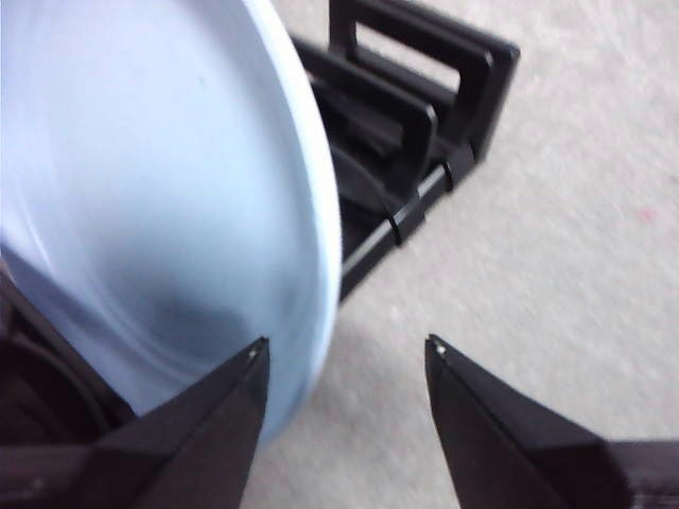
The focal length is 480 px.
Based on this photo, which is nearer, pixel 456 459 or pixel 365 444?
pixel 456 459

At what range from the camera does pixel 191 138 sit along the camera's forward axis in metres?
0.161

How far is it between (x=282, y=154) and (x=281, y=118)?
1.2cm

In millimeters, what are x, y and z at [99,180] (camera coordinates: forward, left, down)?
(188, 97, -29)

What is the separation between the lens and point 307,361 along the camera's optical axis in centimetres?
13.6

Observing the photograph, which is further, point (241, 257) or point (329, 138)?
point (329, 138)

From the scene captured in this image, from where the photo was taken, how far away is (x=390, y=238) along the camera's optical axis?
0.263m

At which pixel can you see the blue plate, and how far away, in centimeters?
[160, 191], 17.5 centimeters

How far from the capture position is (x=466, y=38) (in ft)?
0.814

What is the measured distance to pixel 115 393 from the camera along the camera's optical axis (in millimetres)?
159

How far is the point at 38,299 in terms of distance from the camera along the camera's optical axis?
0.207 meters

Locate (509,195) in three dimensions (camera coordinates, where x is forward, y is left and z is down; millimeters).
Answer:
(292, -98, -36)

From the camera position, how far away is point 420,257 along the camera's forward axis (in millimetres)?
270

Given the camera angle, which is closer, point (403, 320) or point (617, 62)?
point (403, 320)

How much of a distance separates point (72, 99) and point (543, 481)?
194mm

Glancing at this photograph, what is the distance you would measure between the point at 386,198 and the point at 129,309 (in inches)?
5.44

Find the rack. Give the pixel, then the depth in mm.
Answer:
[424,106], 223 mm

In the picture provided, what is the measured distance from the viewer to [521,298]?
254 millimetres

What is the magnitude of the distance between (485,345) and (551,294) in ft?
0.156
